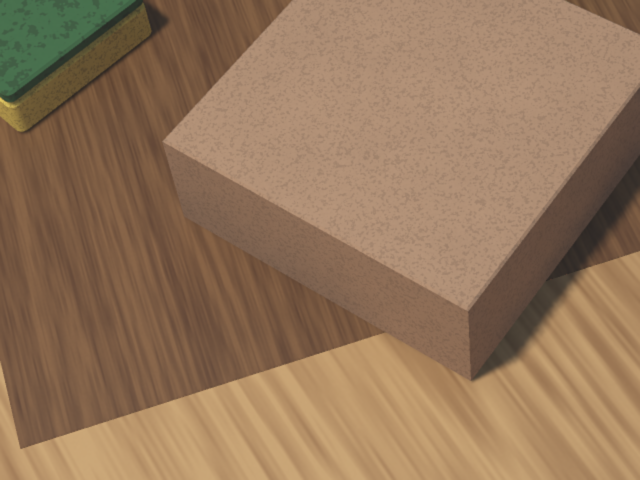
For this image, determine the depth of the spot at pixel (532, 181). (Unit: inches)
20.2
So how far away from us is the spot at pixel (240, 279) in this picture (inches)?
22.0
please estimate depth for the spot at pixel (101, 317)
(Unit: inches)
21.8
